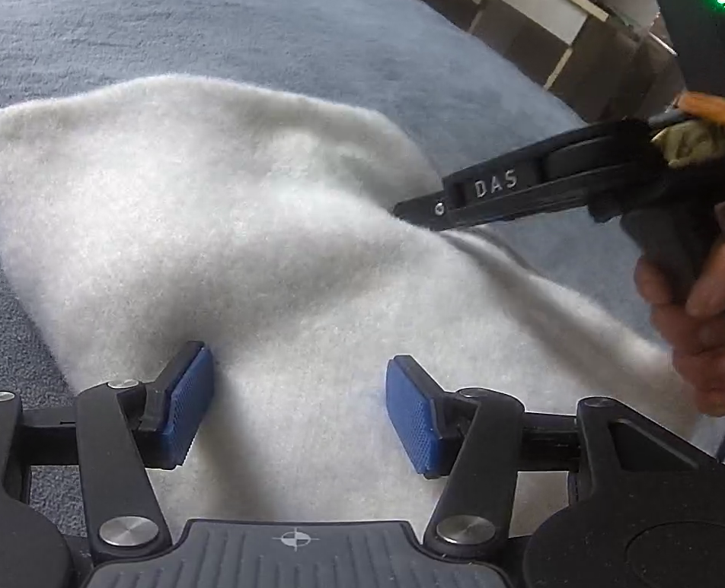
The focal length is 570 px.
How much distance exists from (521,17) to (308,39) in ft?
3.53

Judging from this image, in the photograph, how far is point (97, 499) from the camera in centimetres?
6.8

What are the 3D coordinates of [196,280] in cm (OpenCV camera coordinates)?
(-5.0, -0.4, 16.6)

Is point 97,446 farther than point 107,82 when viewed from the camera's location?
No

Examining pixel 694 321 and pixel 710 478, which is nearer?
pixel 710 478

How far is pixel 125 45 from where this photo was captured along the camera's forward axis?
360 millimetres

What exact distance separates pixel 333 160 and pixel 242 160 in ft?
0.15

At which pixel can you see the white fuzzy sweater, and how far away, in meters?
(235,227), 0.187 meters

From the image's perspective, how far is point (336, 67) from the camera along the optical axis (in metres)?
0.49

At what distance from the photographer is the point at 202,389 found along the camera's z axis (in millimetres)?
133

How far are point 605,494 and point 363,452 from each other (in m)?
0.09

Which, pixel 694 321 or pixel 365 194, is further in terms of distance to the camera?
pixel 365 194

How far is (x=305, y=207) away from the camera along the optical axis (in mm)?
209

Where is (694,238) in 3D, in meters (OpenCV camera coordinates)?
(0.114, -0.016, 0.171)

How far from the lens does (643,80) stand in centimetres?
145.5

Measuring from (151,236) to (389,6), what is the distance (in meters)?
0.74

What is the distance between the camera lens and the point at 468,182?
8.55 inches

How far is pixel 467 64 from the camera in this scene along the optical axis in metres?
0.71
